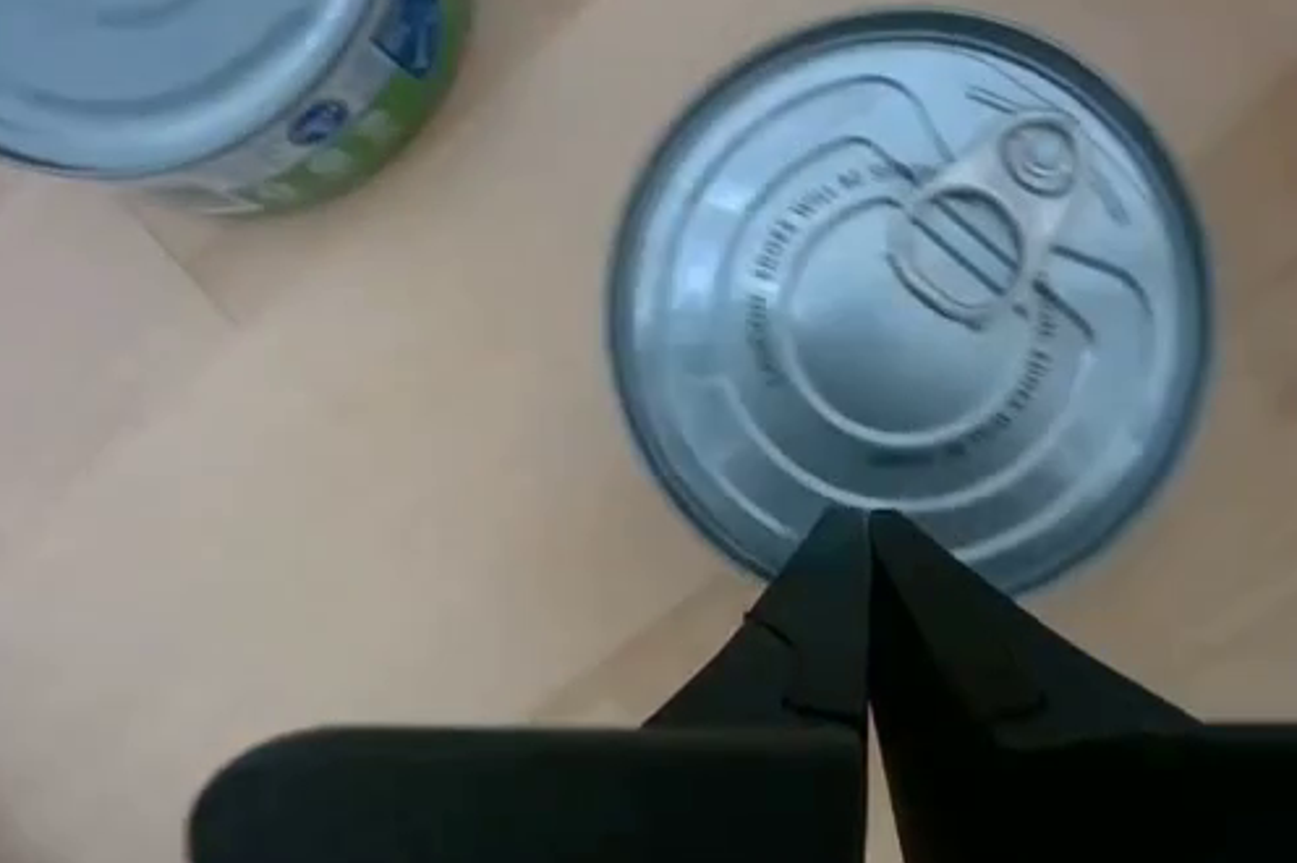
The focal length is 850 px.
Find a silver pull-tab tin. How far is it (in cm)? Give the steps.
Position in the image: (911, 299)
Edge pixels: (610, 272), (1209, 327)
Span in pixels = sqrt((1209 - 610)**2 + (327 - 272)**2) = 602 px
Actual span ~ 8.9 cm
Depth = focal length * actual span / span in pixels = 850 * 8.9 / 602 = 12.6 cm
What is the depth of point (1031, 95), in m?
0.12
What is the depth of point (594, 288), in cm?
15.4
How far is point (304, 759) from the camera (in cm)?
3.5
